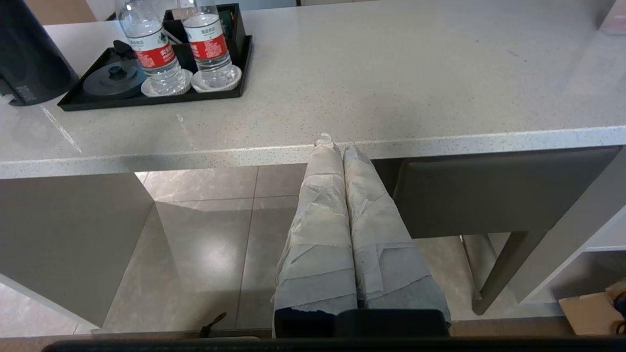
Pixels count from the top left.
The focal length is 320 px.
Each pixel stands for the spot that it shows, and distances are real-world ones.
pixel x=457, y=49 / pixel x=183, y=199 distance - 1.3 m.
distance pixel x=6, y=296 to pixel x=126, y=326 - 0.5 m.
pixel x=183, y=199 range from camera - 1.5 m.
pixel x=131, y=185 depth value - 1.4 m.
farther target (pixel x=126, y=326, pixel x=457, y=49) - Pixel x=126, y=326.
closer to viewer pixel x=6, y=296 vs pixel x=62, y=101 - Pixel x=62, y=101.
